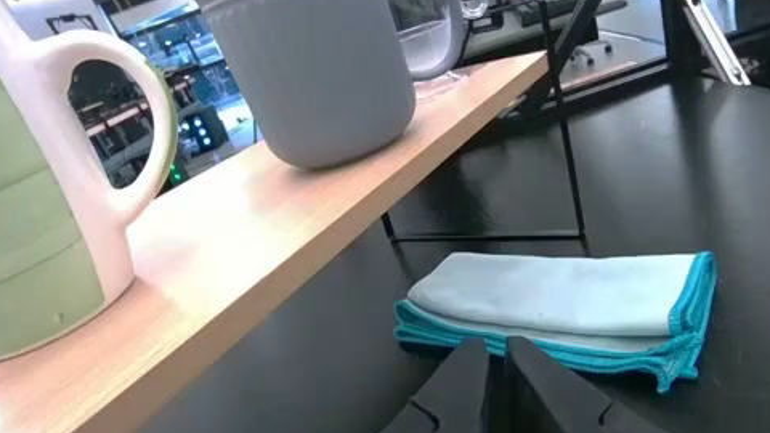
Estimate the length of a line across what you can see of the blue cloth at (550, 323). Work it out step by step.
True size ≈ 19.9 cm
Edge pixels: (396, 324), (706, 322)
Size in pixels = √((706 − 396)² + (324 − 322)²) = 310 px
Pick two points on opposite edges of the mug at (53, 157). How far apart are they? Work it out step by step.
True size ≈ 10.1 cm
Edge pixels: (53, 37), (53, 337)
Size in pixels = 337 − 37 = 300 px
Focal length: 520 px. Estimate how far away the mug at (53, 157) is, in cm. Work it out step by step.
Distance from the camera = focal length × true size / size in pixels = 520 × 10.1 / 300 = 17.5 cm
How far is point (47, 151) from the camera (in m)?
0.165
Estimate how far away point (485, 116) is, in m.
0.297
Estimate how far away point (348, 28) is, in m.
0.229
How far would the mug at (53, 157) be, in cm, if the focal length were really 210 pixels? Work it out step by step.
Distance from the camera = focal length × true size / size in pixels = 210 × 10.1 / 300 = 7.1 cm
